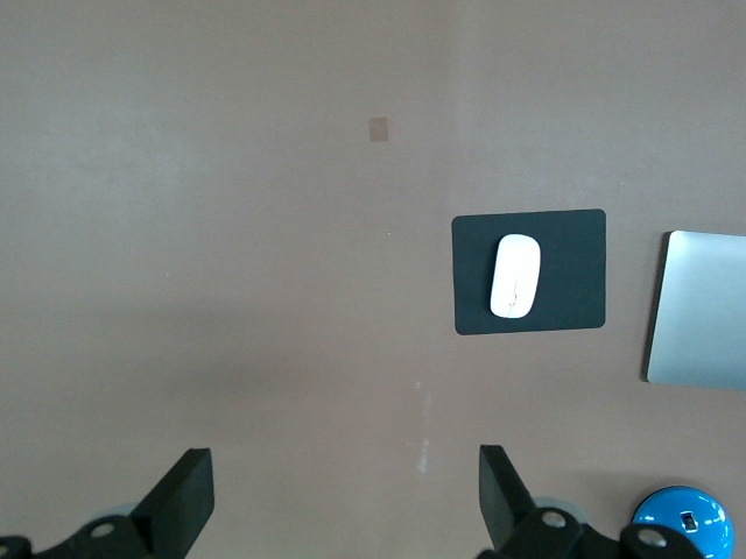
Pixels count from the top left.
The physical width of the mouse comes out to 0.06 meters.
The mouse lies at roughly 0.59 meters from the camera.
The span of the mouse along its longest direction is 0.11 meters.
